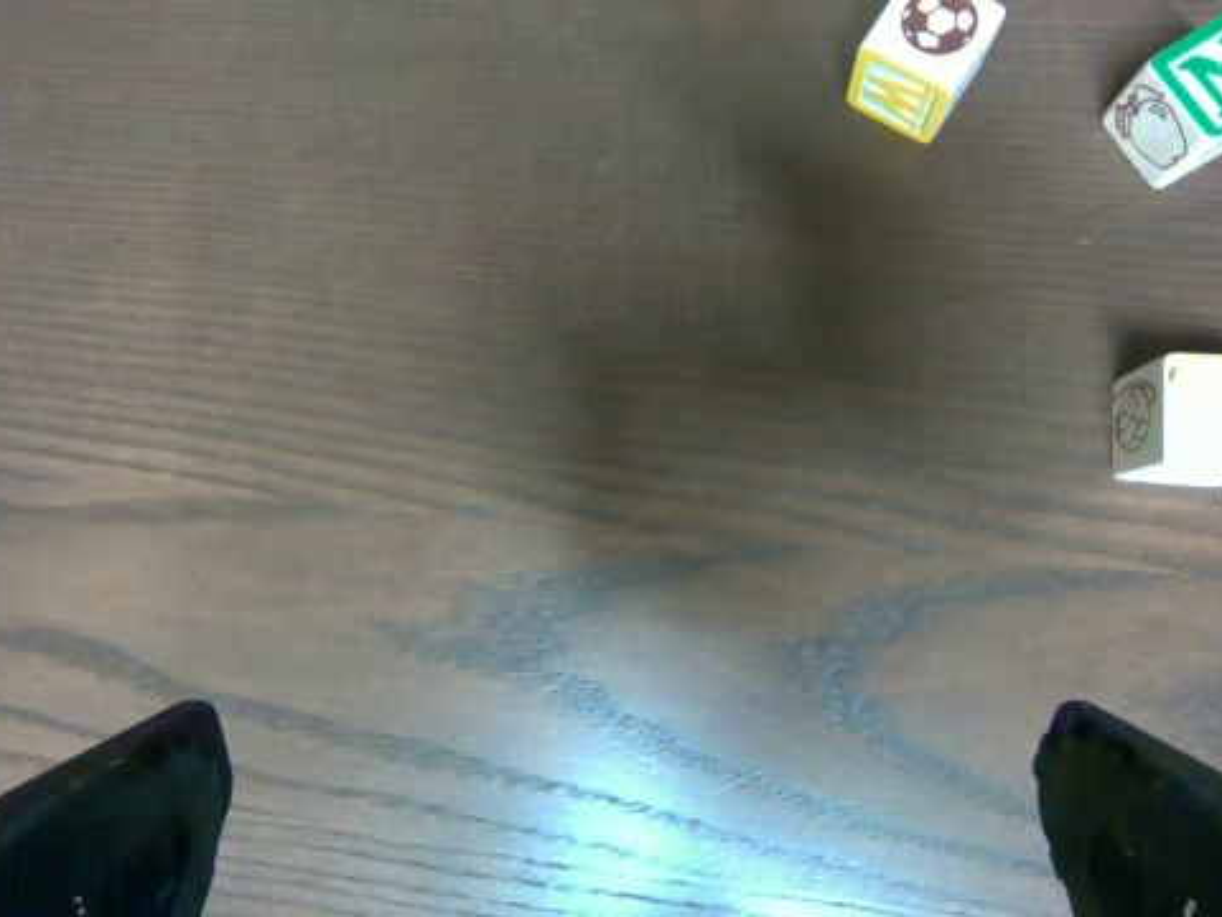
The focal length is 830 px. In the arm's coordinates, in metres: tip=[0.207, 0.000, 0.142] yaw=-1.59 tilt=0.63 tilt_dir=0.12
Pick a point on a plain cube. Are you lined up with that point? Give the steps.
Plain cube: pixel (1197, 406)
Where the gripper would land, going straight down: (671, 660)
Offset right in the image ≈ 0.135 m
Offset up in the image ≈ 0.066 m
Image right, in the arm's axes = (cos(yaw), sin(yaw)) = (cos(-1.59), sin(-1.59)) = (-0.019, -1.000)
Image up, in the arm's axes = (-sin(yaw), cos(yaw)) = (1.000, -0.019)
Move = offset right × image right + offset up × image up = 0.135 × (-0.019, -1.000) + 0.066 × (1.000, -0.019) = (0.063, -0.136) m
Target = tip + move = (0.207, 0.000) + (0.063, -0.136) = (0.270, -0.136) m
Distance to move = √(0.063² + (-0.136)²) = 0.150 m
Lined up (within 0.02 m)? 0.150 ≥ 0.02, so no
